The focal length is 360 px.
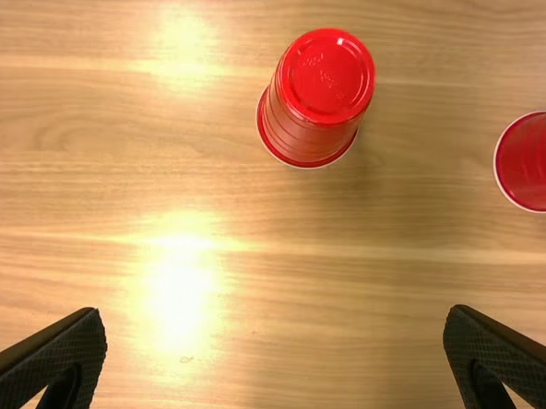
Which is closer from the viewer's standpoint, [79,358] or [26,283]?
[79,358]

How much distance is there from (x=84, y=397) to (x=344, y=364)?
0.310 m

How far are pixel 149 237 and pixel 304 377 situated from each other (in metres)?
0.198

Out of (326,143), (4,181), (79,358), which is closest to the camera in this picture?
(79,358)

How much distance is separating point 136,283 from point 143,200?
0.257ft

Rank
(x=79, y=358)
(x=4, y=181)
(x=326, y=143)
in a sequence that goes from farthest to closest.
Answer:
(x=4, y=181) → (x=326, y=143) → (x=79, y=358)

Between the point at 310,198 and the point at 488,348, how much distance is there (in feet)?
0.898

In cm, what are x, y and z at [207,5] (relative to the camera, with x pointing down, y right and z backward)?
(-18.6, -6.1, -33.4)

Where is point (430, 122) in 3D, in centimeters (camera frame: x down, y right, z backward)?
(-7.7, 14.9, -34.0)

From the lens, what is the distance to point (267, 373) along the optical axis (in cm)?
34.0

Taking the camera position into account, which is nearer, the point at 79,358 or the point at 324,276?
the point at 79,358

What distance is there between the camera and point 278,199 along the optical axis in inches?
13.32

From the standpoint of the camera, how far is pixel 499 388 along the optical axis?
6.5 cm

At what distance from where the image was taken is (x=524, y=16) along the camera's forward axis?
0.341 meters

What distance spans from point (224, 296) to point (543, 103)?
0.355 m

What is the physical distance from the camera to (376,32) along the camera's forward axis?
0.338m

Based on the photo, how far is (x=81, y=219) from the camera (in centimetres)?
33.5

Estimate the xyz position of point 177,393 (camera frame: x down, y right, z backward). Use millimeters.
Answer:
(180, -91, -339)

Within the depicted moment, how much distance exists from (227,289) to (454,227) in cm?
22.3

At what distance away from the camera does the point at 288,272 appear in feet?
1.113

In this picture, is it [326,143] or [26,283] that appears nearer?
[326,143]

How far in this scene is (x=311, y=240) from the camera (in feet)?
1.113

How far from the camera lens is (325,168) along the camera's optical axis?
1.111ft
